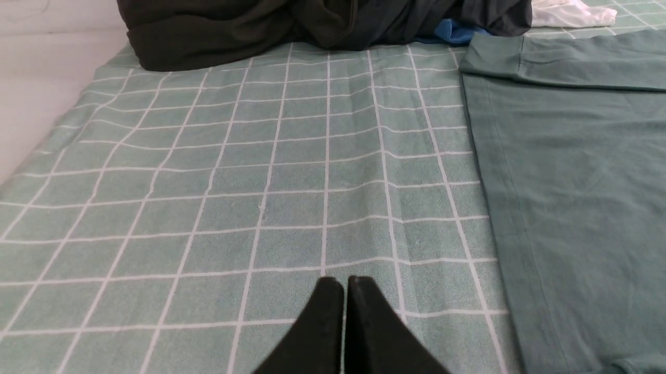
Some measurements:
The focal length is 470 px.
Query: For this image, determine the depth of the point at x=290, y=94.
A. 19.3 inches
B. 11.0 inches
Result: A
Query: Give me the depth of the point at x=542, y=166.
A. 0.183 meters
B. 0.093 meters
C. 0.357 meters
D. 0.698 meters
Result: C
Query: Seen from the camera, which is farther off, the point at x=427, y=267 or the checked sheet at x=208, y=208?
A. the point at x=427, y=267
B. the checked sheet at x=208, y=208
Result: B
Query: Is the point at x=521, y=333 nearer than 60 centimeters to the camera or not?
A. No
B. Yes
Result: B
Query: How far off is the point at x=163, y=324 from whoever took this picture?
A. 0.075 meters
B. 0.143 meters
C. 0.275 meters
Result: C
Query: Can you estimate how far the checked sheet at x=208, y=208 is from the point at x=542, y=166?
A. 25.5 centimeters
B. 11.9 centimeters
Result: A
